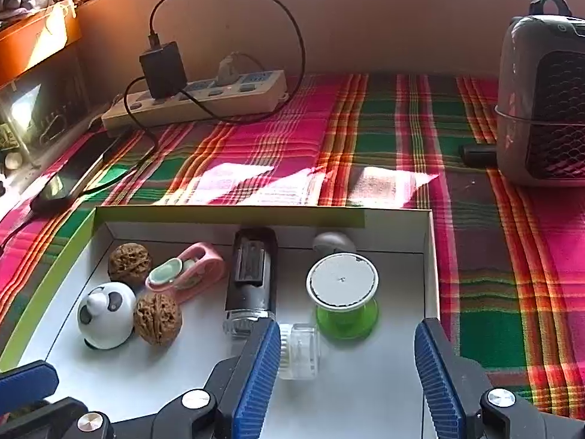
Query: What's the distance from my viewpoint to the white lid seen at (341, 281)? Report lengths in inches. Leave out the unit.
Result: 6.8
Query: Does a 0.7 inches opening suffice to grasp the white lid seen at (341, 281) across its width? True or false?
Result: False
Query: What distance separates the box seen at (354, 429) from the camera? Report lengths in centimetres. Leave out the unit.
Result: 15.0
